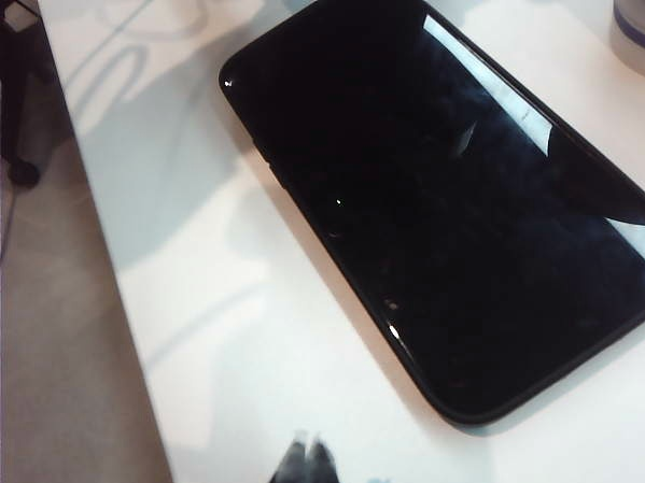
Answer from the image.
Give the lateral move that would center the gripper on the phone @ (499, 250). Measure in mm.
From here, 50 mm right.
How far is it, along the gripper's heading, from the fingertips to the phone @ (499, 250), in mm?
Approx. 59 mm.
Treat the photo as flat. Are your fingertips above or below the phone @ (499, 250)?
The fingertips appear below the phone @ (499, 250) in the photo.
